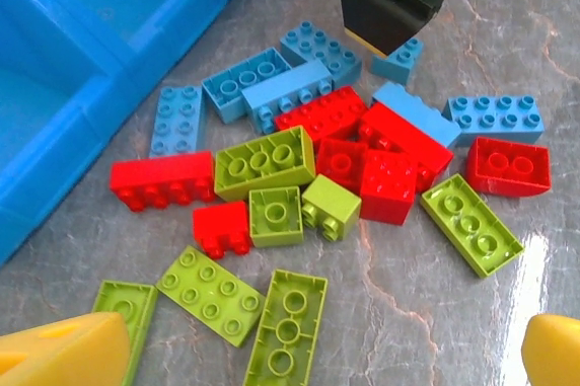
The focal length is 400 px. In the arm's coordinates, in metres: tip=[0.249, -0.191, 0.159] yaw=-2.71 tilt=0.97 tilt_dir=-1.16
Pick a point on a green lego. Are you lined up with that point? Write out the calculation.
Green lego: at (488, 244)
Where the gripper would land if it went straight down: (324, 376)
Gap right in the picture ≈ 0.105 m
Gap up in the picture ≈ 0.074 m
Picture right, in the arm's axes = (cos(yaw), sin(yaw)) = (cos(-2.71), sin(-2.71)) = (-0.908, -0.418)
Picture up, in the arm's axes = (-sin(yaw), cos(yaw)) = (0.418, -0.908)
Move = gap right × picture right + gap up × picture up = 0.105 × (-0.908, -0.418) + 0.074 × (0.418, -0.908) = (-0.064, -0.111) m
Target = tip + move = (0.249, -0.191) + (-0.064, -0.111) = (0.185, -0.302) m
Distance to move = √((-0.064)² + (-0.111)²) = 0.128 m
Lined up (within 0.02 m)? 0.128 ≥ 0.02, so no
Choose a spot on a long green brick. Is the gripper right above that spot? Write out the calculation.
Long green brick: at (226, 304)
Where the gripper would land if it went straight down: (324, 376)
Gap right in the picture ≈ -0.057 m
Gap up in the picture ≈ 0.037 m
Picture right, in the arm's axes = (cos(yaw), sin(yaw)) = (cos(-2.71), sin(-2.71)) = (-0.908, -0.418)
Picture up, in the arm's axes = (-sin(yaw), cos(yaw)) = (0.418, -0.908)
Move = gap right × picture right + gap up × picture up = -0.057 × (-0.908, -0.418) + 0.037 × (0.418, -0.908) = (0.067, -0.010) m
Target = tip + move = (0.249, -0.191) + (0.067, -0.010) = (0.316, -0.201) m
Distance to move = √(0.067² + (-0.010)²) = 0.068 m
Lined up (within 0.02 m)? 0.068 ≥ 0.02, so no
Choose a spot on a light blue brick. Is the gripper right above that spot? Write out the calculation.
Light blue brick: at (224, 87)
Where the gripper would land if it went straight down: (324, 376)
Gap right in the picture ≈ -0.073 m
Gap up in the picture ≈ 0.195 m
Picture right, in the arm's axes = (cos(yaw), sin(yaw)) = (cos(-2.71), sin(-2.71)) = (-0.908, -0.418)
Picture up, in the arm's axes = (-sin(yaw), cos(yaw)) = (0.418, -0.908)
Move = gap right × picture right + gap up × picture up = -0.073 × (-0.908, -0.418) + 0.195 × (0.418, -0.908) = (0.148, -0.147) m
Target = tip + move = (0.249, -0.191) + (0.148, -0.147) = (0.397, -0.338) m
Distance to move = √(0.148² + (-0.147)²) = 0.209 m
Lined up (within 0.02 m)? 0.209 ≥ 0.02, so no
